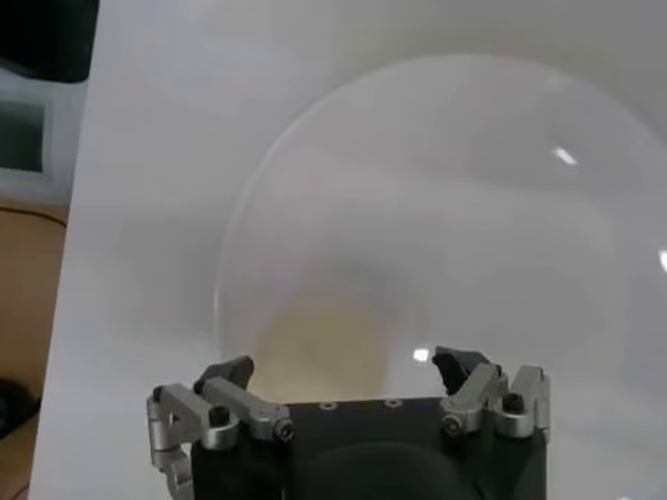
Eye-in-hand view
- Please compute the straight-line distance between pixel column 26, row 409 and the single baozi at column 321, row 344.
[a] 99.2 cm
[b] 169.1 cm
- [a]
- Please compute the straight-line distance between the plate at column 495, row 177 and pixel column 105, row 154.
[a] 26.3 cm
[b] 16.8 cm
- [a]
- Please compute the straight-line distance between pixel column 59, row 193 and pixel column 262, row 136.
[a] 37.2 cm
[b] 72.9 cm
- [b]
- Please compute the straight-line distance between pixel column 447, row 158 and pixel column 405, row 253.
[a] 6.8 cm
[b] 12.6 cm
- [a]
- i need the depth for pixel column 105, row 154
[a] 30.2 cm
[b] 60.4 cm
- [a]
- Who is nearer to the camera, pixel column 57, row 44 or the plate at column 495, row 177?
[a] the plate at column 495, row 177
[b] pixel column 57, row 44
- [a]
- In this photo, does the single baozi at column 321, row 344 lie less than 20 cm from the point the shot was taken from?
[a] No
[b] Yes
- [a]
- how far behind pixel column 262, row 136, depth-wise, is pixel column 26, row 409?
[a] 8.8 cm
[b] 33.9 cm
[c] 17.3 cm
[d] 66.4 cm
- [d]
